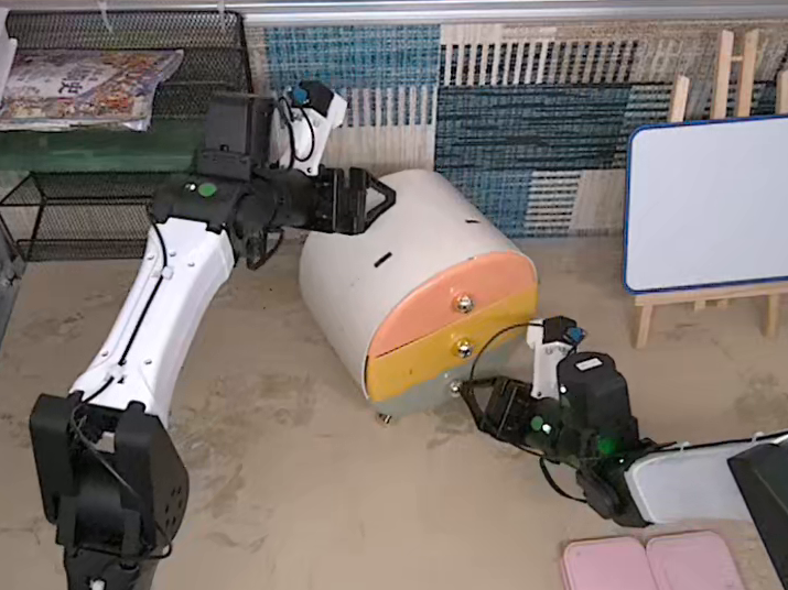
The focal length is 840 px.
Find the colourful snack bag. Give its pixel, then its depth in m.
(46, 88), 0.857 m
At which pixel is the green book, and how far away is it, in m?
(60, 151), 0.952 m
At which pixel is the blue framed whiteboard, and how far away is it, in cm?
(766, 195), 102.4 cm
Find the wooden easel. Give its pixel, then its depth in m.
(747, 42), 0.967 m
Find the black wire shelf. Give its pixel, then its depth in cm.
(54, 215), 120.5 cm
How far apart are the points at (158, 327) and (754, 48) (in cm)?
76.5
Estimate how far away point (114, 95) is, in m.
0.84
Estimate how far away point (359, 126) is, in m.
1.12
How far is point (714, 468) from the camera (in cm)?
62.8
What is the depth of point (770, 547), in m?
0.56
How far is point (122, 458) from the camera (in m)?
0.58
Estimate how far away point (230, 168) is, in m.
0.75
